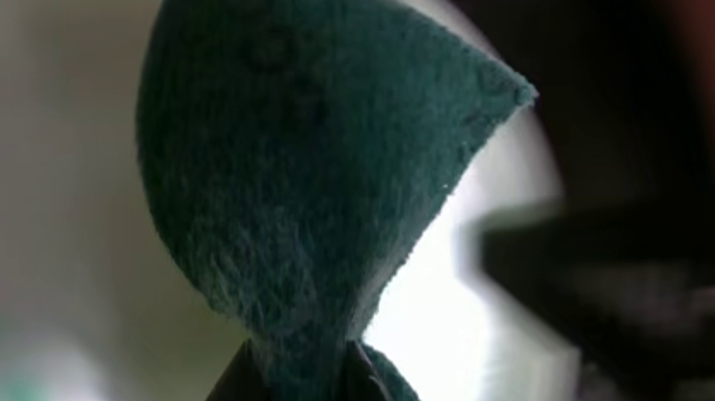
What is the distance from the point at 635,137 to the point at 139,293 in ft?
0.54

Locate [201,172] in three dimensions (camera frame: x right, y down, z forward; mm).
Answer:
(-23, -4, 81)

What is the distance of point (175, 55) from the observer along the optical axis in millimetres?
82

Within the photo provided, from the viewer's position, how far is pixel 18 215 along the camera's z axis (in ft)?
0.37

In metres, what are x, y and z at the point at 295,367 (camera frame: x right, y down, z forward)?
(-0.009, 0.024, 0.080)

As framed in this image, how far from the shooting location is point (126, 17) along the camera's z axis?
0.386 ft

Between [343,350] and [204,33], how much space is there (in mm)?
52

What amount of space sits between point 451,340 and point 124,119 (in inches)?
4.15

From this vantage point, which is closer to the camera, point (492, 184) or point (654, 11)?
point (492, 184)

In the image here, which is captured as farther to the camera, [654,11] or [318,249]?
[654,11]

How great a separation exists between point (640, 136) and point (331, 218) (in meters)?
0.15

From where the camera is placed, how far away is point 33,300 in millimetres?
115

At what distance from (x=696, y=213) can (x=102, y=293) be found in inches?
5.10

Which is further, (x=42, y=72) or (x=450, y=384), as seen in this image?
(x=450, y=384)

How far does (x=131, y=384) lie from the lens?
126 mm

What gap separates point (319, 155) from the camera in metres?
0.08

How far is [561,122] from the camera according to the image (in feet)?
0.58

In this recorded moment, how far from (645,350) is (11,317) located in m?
0.14

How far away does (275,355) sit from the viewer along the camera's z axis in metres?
0.08

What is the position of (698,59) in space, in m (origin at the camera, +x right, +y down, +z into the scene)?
(0.120, -0.050, 0.207)

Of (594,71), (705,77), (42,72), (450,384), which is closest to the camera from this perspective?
(42,72)

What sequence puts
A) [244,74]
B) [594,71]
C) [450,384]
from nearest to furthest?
[244,74]
[450,384]
[594,71]

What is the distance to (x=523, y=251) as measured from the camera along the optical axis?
6.14 inches
